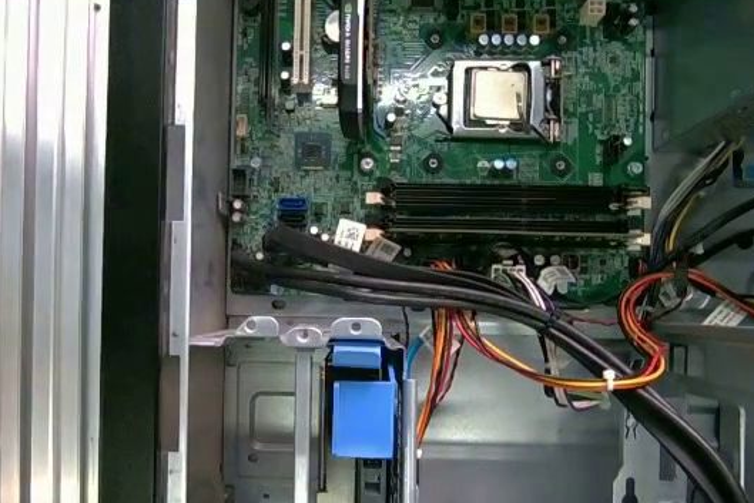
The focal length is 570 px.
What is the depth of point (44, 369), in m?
0.358
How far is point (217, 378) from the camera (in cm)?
32.8
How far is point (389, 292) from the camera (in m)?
0.264
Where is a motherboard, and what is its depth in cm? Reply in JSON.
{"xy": [435, 109], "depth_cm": 33.4}
